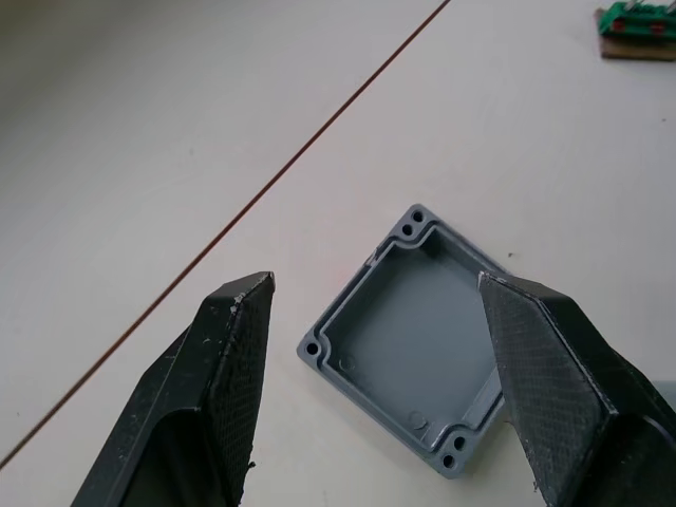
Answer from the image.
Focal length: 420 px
the point at (362, 175) range from camera (inches)	6.9
viewer distance to the lid near (411, 337) (inches)	6.2
range to the point at (474, 456) (inches)	5.9
which nearer the point at (587, 38) vs the point at (394, 427)	point at (394, 427)
distance camera to the point at (335, 143) (inches)	7.1
